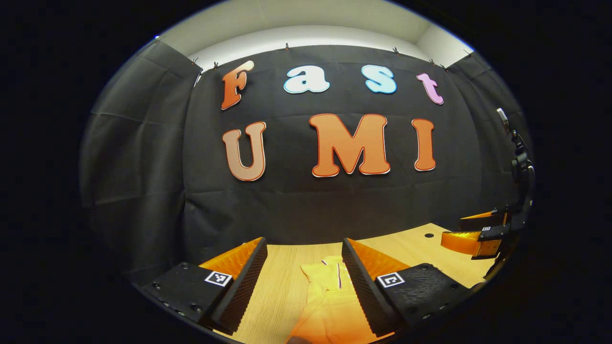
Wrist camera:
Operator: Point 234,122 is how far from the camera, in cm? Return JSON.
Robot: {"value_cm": 77.1}
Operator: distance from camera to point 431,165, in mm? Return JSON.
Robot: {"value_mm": 652}
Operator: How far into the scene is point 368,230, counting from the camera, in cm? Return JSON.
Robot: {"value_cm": 73.2}
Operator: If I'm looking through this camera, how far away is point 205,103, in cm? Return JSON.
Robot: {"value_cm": 76.3}
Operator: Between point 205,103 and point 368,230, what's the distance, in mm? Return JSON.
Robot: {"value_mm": 1351}
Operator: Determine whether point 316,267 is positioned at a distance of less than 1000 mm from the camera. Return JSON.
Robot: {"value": true}
